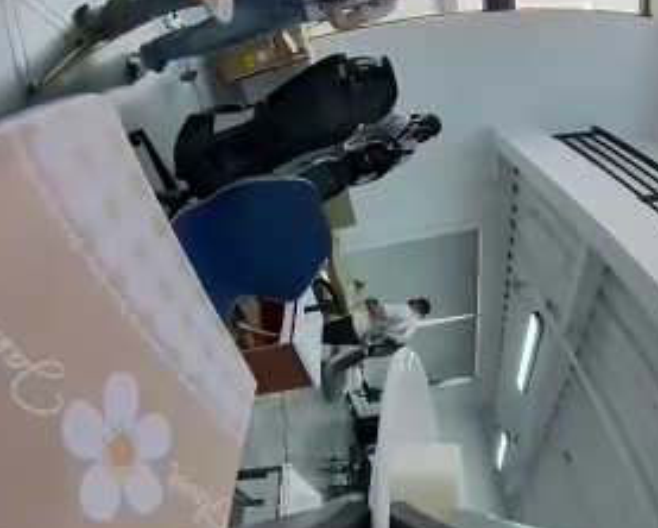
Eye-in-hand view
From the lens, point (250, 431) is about 243.2 centimetres away.
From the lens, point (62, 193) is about 37.2 centimetres away.
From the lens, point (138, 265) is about 48.6 centimetres away.
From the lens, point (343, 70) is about 118.9 centimetres away.
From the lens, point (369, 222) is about 421.2 centimetres away.
